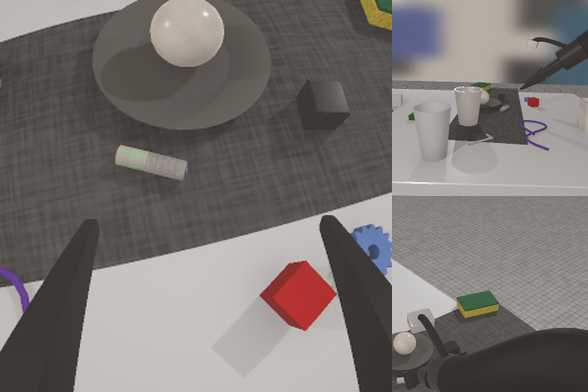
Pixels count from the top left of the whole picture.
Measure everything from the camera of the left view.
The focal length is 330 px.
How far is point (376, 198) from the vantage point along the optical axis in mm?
249

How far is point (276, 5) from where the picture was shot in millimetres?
292

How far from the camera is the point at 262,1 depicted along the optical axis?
11.50 inches

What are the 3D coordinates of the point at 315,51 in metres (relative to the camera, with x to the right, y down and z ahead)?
(0.113, -0.135, 0.280)

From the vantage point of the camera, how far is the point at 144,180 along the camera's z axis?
23.8cm

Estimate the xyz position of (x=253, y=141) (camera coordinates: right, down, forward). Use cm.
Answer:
(4.4, -4.2, 25.2)

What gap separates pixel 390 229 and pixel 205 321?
16.7cm

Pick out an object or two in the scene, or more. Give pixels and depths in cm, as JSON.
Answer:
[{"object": "gear", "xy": [375, 244], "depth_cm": 22.4}, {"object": "block", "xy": [298, 294], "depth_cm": 19.4}, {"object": "battery", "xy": [151, 162], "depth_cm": 22.7}, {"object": "plate", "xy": [176, 86], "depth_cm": 25.4}, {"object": "ball", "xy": [186, 32], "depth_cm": 21.1}]

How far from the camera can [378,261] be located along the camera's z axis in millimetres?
221

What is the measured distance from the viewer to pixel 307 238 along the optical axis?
23.6 cm

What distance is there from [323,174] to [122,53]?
7.47 inches

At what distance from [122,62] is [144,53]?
0.073 ft

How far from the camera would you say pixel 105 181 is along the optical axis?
23.5 centimetres

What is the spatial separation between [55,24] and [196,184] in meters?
0.21

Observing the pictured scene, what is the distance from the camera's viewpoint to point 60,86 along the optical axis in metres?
0.25
